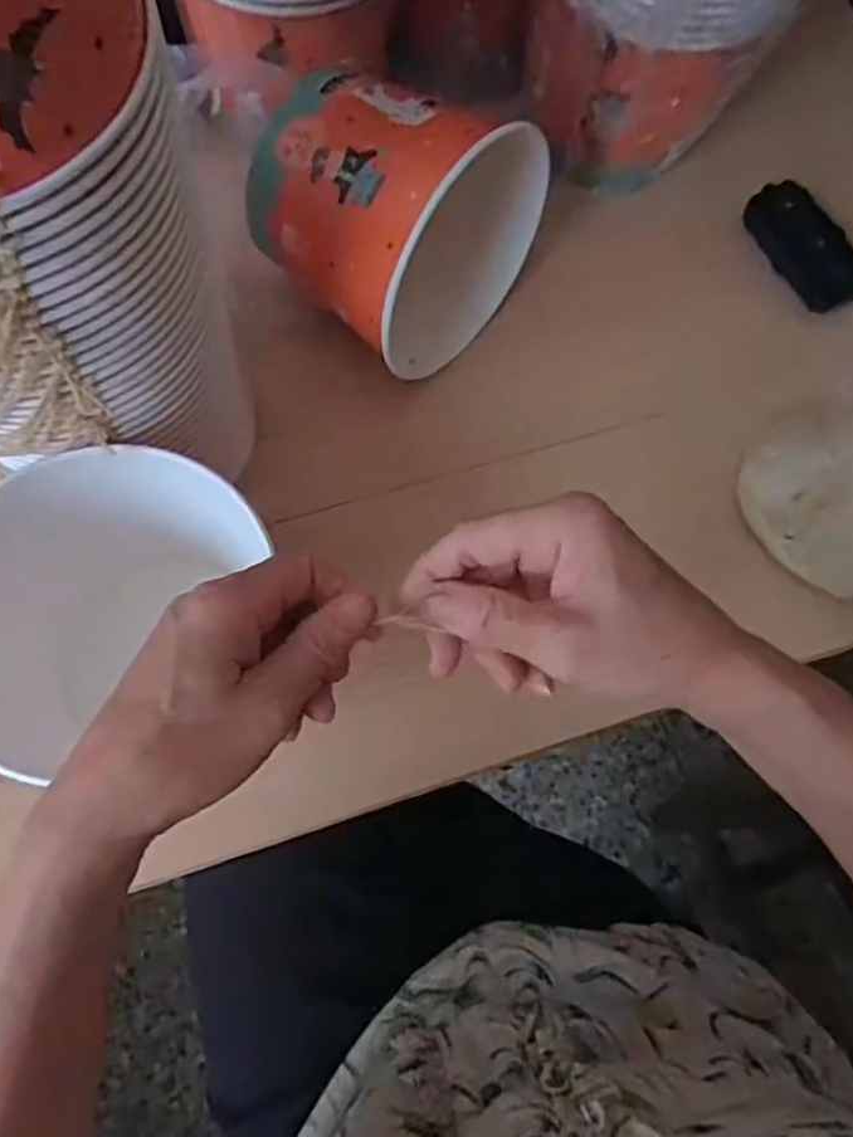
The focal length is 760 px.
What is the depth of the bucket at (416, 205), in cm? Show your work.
Endpoints: (246, 178), (526, 260)
Real size ≈ 19.0 cm
Size in pixels = √((526 − 246)² + (260 − 178)²) = 292 px
Distance = focal length × real size ÷ size in pixels = 760 × 19.0 ÷ 292 = 49.5 cm
